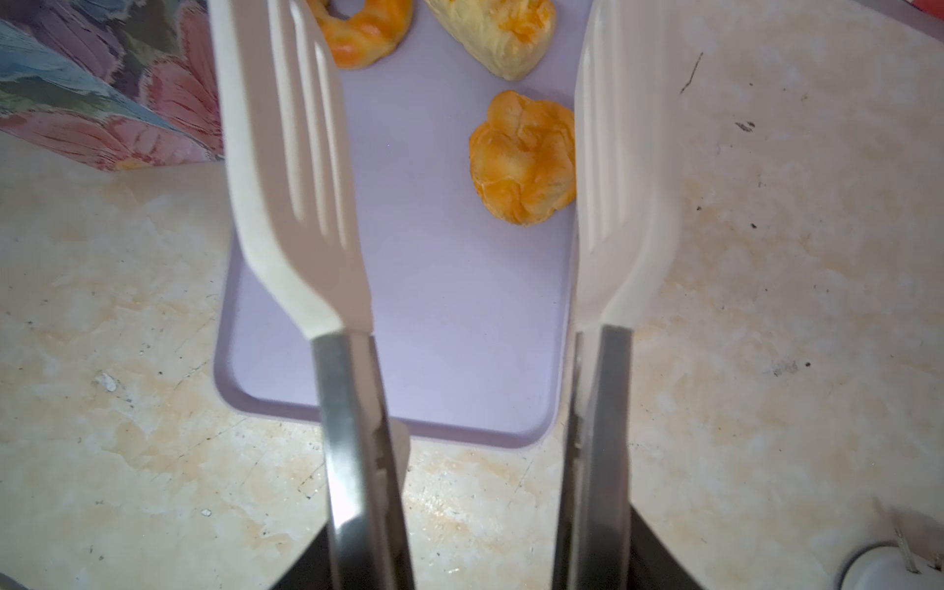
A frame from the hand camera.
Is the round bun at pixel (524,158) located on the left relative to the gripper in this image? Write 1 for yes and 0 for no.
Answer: 0
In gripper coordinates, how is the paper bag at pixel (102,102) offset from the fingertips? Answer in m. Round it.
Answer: Left by 0.23m; up by 0.09m; forward by 0.18m
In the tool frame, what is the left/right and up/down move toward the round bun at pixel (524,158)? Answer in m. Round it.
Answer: Right by 0.03m; up by 0.06m
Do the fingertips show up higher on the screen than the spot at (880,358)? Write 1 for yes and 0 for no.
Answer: 0
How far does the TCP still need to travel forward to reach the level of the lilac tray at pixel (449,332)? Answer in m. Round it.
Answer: Roughly 0.16m
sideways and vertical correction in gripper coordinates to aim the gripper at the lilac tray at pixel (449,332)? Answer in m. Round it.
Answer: Left by 0.02m; down by 0.06m
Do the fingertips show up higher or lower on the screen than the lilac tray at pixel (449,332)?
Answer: Lower
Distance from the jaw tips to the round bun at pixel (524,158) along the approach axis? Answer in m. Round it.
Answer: Roughly 0.17m
